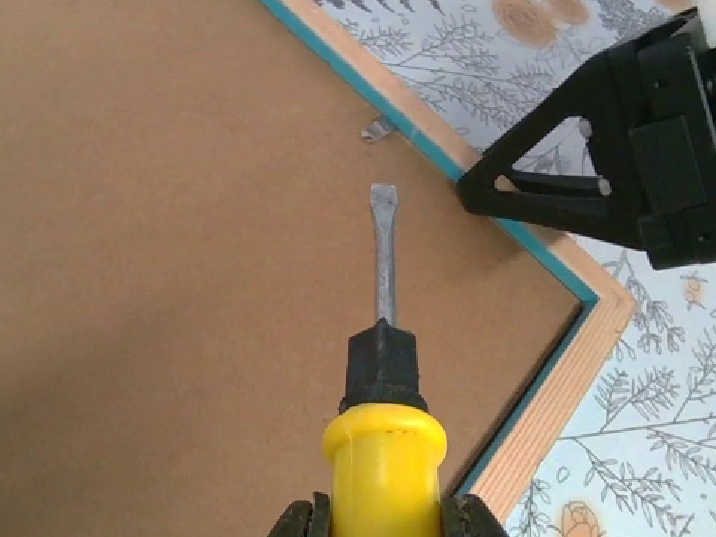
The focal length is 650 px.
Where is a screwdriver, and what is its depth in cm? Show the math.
Position in the image: (385, 445)
Edge pixels: (330, 422), (437, 422)
Apparent size = 437 - 330 = 107 px
True size ≈ 1.6 cm
Distance = focal length · true size / apparent size = 650 · 1.6 / 107 = 9.7 cm
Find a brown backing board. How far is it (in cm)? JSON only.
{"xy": [60, 169], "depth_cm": 21.7}
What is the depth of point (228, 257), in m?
0.225
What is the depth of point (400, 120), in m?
0.276
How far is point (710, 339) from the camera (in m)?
0.302
